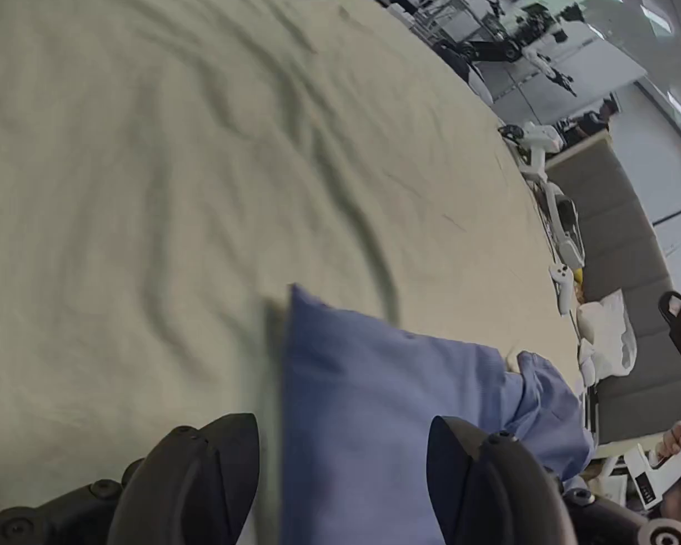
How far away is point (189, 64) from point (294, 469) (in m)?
0.271

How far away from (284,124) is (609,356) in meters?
0.983

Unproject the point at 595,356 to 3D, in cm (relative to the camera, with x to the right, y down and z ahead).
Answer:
(71.6, 22.9, 67.0)

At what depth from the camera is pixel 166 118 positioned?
0.160m

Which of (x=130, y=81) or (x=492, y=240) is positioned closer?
(x=130, y=81)

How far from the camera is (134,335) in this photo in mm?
114

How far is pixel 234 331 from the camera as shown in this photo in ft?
0.476

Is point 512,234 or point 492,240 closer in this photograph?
point 492,240

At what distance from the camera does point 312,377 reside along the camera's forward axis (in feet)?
0.504

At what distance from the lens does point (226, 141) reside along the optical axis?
7.21 inches

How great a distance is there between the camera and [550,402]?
0.286m

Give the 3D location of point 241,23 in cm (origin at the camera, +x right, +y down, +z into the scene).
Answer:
(-9.9, -24.9, 24.1)

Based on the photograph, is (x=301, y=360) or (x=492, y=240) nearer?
(x=301, y=360)

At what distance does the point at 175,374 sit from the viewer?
12.0 centimetres

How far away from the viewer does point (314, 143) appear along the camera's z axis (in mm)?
237

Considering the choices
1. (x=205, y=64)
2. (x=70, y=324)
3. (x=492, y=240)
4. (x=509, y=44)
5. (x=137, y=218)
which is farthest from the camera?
(x=509, y=44)

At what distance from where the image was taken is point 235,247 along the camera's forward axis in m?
0.162

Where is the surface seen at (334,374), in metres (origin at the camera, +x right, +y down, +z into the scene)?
(-0.003, 0.053, 0.157)

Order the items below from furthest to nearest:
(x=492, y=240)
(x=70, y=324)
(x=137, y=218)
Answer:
(x=492, y=240) → (x=137, y=218) → (x=70, y=324)

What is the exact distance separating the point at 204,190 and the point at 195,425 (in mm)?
121

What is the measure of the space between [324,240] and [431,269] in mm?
122

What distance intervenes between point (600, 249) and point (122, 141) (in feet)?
4.188

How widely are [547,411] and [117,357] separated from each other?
1.263 ft
